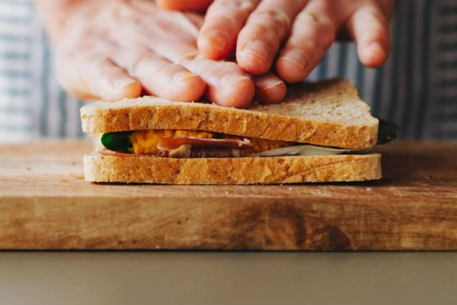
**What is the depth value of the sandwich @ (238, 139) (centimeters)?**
Approximately 53.2cm

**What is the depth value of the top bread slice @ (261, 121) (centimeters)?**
Approximately 53.0cm

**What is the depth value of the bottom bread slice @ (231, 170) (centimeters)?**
Approximately 52.3cm

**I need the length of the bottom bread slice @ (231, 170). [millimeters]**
Approximately 119mm

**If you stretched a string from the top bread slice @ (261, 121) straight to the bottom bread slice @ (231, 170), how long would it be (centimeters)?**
Approximately 2.4cm

